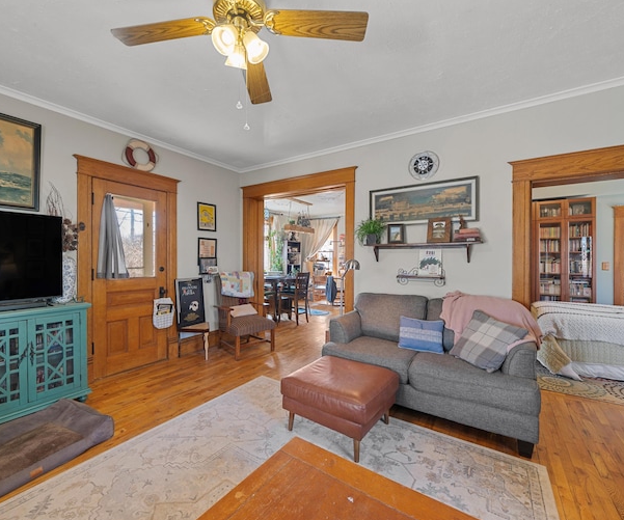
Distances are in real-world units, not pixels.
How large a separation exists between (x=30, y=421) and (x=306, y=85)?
3471 millimetres

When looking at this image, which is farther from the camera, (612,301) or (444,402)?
(612,301)

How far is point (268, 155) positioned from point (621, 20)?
3365 millimetres

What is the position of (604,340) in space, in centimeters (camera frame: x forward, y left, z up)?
(313, -304, -85)

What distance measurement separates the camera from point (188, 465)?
182 cm

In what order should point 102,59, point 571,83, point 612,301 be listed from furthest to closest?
point 612,301
point 571,83
point 102,59

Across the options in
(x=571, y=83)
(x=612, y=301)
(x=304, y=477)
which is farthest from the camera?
(x=612, y=301)

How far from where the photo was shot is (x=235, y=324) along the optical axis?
3773 millimetres

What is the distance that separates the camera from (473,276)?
3.03 m

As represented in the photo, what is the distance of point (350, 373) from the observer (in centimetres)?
221

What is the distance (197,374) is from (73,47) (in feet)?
10.0

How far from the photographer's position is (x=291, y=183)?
4.25 m

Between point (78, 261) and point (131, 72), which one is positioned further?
point (78, 261)

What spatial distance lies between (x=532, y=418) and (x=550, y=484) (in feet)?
1.12

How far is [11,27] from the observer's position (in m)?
1.80

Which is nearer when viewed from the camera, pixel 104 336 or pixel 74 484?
pixel 74 484

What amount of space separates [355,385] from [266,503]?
107 cm

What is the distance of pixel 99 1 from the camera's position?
1627 millimetres

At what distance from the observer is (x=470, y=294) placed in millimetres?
3031

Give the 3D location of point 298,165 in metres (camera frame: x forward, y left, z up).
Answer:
(4.19, 0.20, 1.34)

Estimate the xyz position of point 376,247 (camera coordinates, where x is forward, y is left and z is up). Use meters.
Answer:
(3.48, -0.75, 0.14)

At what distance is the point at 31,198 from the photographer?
2.62 metres

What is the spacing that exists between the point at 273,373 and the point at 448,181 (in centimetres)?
285
